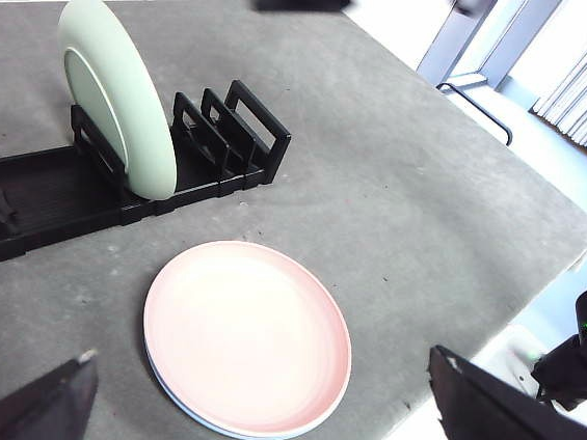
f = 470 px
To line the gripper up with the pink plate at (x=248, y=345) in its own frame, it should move 1.6 cm to the left and 17.6 cm down.
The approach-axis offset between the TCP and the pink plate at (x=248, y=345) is 29.2 cm.
